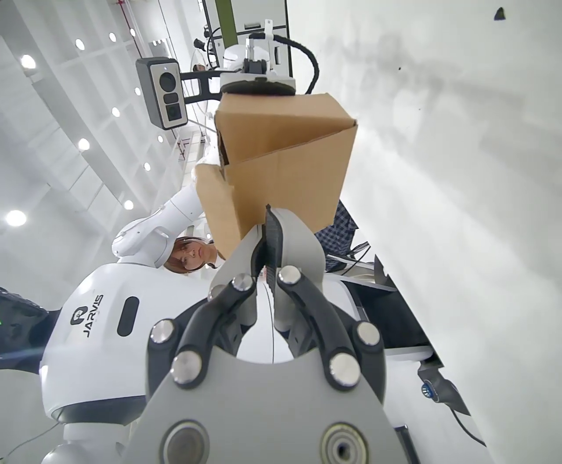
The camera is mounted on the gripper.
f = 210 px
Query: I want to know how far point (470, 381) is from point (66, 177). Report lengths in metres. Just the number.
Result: 5.31
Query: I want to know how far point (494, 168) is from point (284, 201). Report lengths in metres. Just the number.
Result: 0.15
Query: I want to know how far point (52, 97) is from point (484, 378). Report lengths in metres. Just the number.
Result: 5.86
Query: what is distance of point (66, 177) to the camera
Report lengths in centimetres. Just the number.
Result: 357
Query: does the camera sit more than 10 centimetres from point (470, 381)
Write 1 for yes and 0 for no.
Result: 1
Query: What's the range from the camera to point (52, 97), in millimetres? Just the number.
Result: 3414
